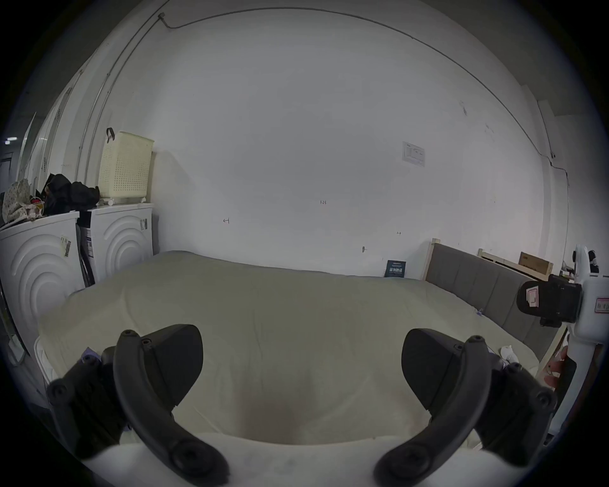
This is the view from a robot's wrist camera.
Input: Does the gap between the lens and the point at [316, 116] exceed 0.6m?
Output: yes
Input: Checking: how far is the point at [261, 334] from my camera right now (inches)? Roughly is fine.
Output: Approximately 20in.
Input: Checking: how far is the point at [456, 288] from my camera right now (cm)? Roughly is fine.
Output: Roughly 86cm.
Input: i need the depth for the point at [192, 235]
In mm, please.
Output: It's 1163mm away.
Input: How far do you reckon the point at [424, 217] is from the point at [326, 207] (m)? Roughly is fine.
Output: Somewhere around 0.81m.
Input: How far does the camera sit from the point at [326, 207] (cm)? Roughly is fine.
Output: 117cm or so.
